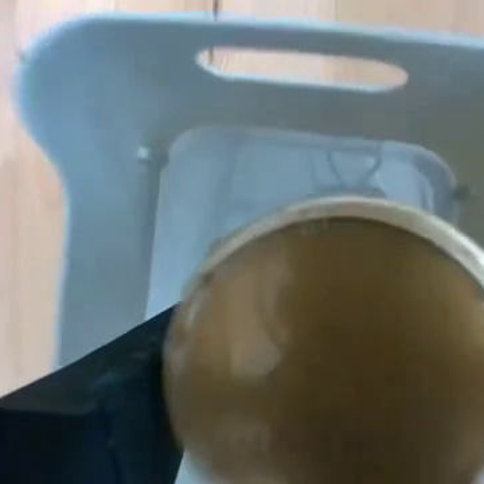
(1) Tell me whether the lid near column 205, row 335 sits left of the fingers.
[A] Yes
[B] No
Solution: A
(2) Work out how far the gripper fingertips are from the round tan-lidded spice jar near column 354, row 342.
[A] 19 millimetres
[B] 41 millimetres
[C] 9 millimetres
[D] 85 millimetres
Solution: B
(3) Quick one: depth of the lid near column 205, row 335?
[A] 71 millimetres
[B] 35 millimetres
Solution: A
